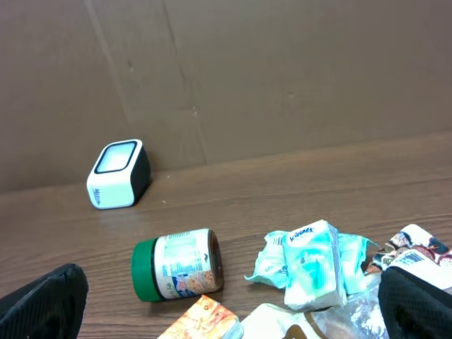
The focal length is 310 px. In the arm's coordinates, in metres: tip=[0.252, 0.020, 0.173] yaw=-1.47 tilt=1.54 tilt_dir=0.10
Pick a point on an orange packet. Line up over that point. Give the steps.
Orange packet: at (209, 321)
Spot straight below the gripper: below the picture
Offset right in the picture ~ -0.056 m
Offset up in the picture ~ 0.113 m
Picture right, in the arm's axes = (cos(yaw), sin(yaw)) = (cos(-1.47), sin(-1.47)) = (0.101, -0.995)
Picture up, in the arm's axes = (-sin(yaw), cos(yaw)) = (0.995, 0.101)
Move = offset right * picture right + offset up * picture up = -0.056 * (0.101, -0.995) + 0.113 * (0.995, 0.101) = (0.107, 0.067) m
Goal = tip + move = (0.252, 0.020) + (0.107, 0.067) = (0.359, 0.087) m
Length of the move = sqrt(0.107**2 + 0.067**2) = 0.126 m
Lined up before moving (within 0.02 m)? 0.126 >= 0.02, so no
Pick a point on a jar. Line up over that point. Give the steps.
Jar: at (177, 263)
Spot straight below the gripper: below the picture
Offset right in the picture ~ -0.084 m
Offset up in the picture ~ 0.158 m
Picture right, in the arm's axes = (cos(yaw), sin(yaw)) = (cos(-1.47), sin(-1.47)) = (0.101, -0.995)
Picture up, in the arm's axes = (-sin(yaw), cos(yaw)) = (0.995, 0.101)
Move = offset right * picture right + offset up * picture up = -0.084 * (0.101, -0.995) + 0.158 * (0.995, 0.101) = (0.149, 0.100) m
Goal = tip + move = (0.252, 0.020) + (0.149, 0.100) = (0.401, 0.120) m
Length of the move = sqrt(0.149**2 + 0.100**2) = 0.179 m
Lined up before moving (within 0.02 m)? 0.179 >= 0.02, so no
